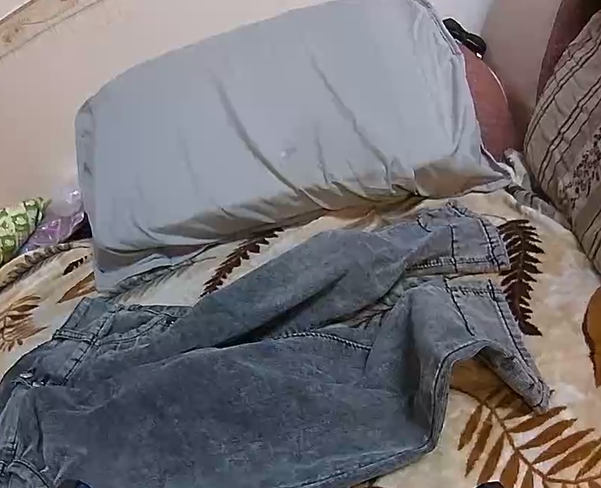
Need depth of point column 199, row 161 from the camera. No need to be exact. 27 inches.
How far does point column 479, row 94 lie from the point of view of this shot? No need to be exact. 29 inches.
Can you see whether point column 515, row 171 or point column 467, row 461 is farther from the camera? Point column 515, row 171.
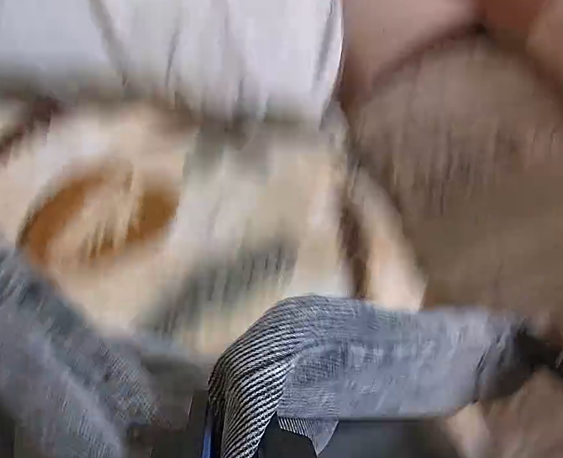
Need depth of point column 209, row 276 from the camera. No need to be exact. 10 inches.
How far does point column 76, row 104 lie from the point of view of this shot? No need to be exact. 13 inches.
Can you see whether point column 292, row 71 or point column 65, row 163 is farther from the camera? Point column 292, row 71.
